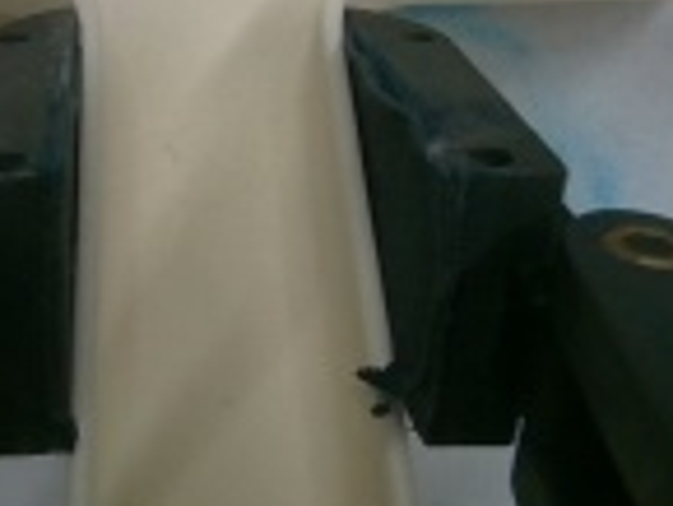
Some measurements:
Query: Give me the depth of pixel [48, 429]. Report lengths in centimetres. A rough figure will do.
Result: Around 7 cm.
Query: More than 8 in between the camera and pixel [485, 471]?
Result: No
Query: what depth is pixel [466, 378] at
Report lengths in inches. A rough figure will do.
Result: Approximately 3 in.
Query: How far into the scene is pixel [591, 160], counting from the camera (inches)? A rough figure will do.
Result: Roughly 6 in from the viewpoint.
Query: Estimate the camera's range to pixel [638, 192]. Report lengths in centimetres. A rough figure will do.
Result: I'd estimate 14 cm.
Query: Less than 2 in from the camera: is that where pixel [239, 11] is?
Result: No
